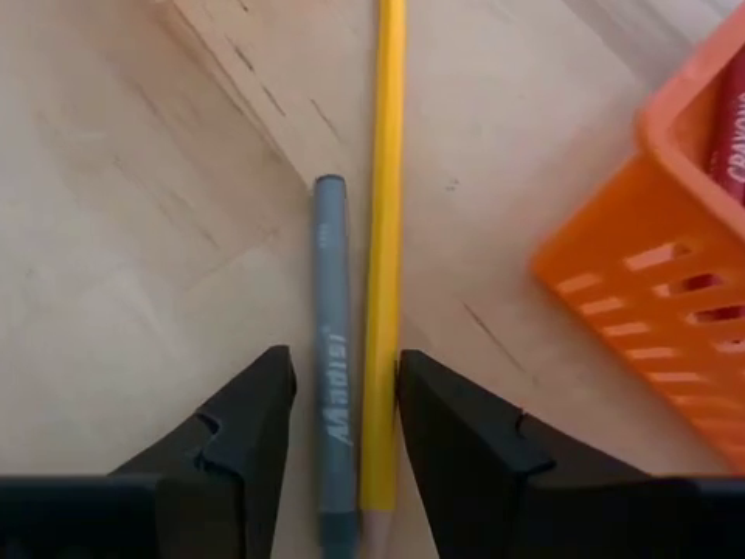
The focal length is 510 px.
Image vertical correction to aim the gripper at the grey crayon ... Down.
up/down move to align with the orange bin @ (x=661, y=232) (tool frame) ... Up by 1.3 inches.
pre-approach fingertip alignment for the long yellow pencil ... Right by 0.2 inches, down by 0.5 inches.
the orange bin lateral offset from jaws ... Right by 2.1 inches.
